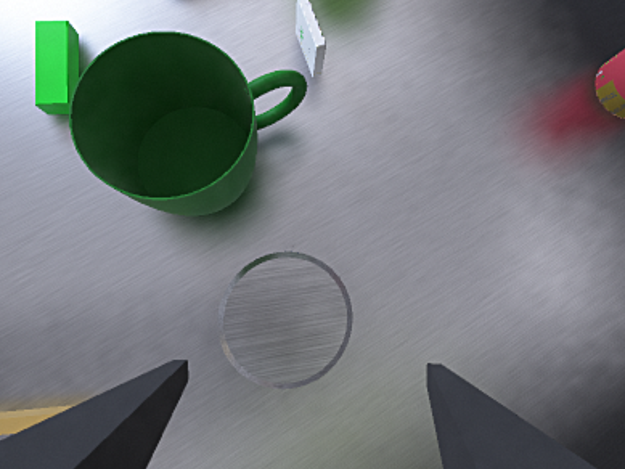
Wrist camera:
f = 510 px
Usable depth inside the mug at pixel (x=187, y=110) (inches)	3.9
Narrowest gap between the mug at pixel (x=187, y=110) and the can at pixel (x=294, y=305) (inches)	1.6
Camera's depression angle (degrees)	83
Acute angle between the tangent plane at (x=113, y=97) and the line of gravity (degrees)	2
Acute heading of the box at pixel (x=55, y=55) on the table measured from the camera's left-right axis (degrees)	84
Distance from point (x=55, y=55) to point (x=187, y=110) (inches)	3.6
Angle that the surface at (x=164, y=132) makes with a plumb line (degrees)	90
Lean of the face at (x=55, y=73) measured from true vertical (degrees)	90
